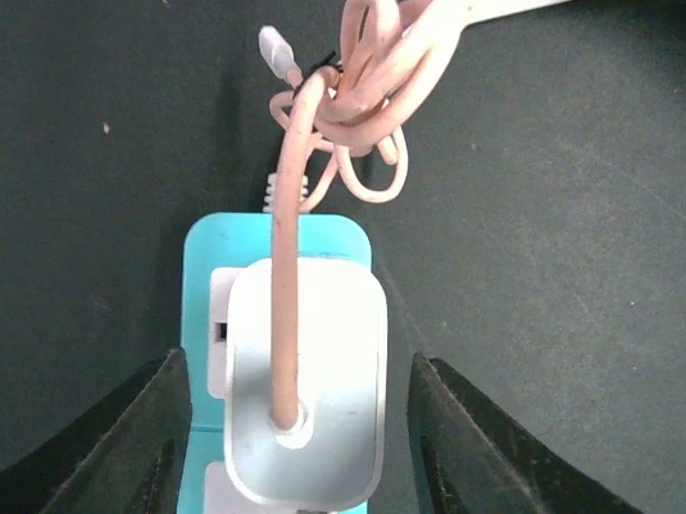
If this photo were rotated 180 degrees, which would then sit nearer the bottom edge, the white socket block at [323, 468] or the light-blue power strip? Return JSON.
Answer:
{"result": "the light-blue power strip"}
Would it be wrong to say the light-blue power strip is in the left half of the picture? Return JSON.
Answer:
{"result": "no"}
